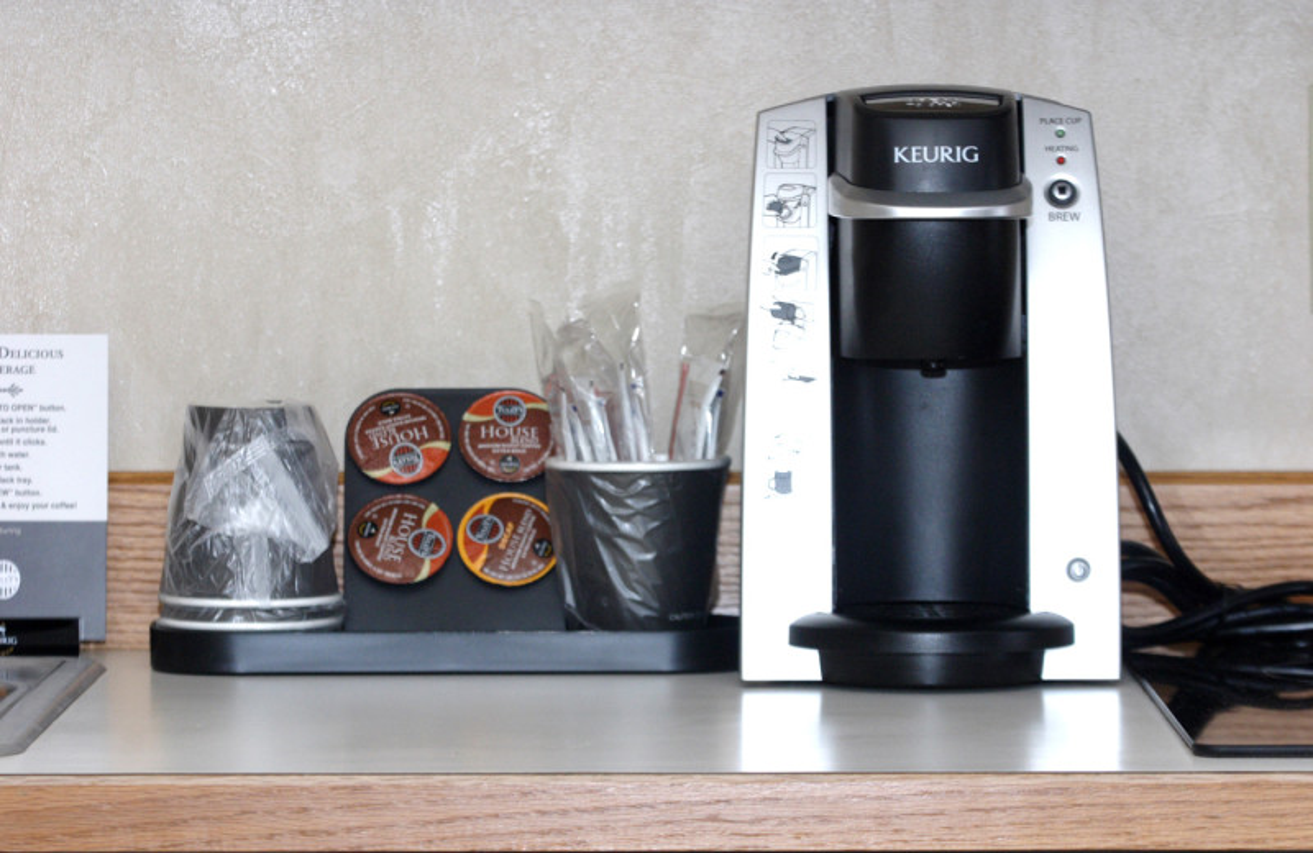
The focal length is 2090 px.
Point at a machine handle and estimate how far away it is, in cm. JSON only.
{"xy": [928, 204], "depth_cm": 91.0}
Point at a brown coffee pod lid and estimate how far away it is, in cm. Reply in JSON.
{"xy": [399, 538], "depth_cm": 105.4}
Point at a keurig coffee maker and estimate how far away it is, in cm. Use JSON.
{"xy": [929, 397], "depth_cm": 99.0}
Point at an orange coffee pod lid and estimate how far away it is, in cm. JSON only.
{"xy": [398, 438], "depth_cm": 106.4}
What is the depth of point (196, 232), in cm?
113.2
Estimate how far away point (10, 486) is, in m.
1.088
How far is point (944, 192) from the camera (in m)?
0.917
